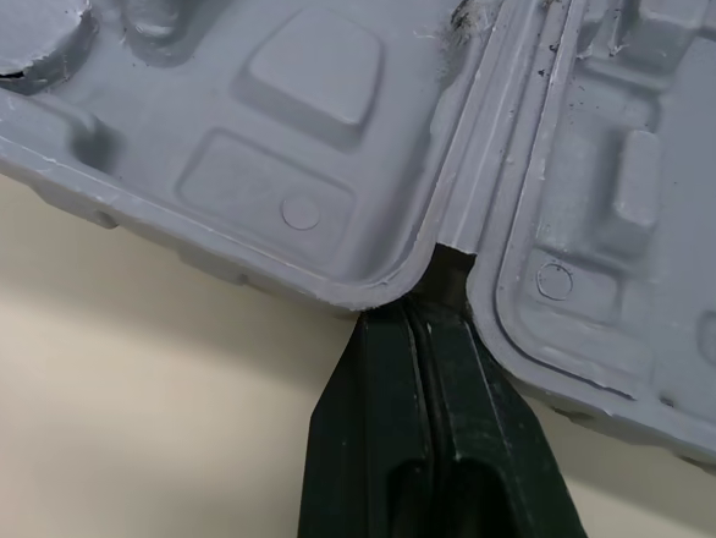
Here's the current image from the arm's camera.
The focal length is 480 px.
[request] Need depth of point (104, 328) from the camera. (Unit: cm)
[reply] The camera is 10.4 centimeters from point (104, 328).
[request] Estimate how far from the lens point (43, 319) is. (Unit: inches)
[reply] It's 4.2 inches away.
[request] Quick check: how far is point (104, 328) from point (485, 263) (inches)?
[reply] Somewhere around 3.2 inches.
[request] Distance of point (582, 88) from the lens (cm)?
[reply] About 11.1 centimeters from the camera.
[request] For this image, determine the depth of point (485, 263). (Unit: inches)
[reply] The depth is 3.3 inches.
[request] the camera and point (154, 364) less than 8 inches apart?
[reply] yes
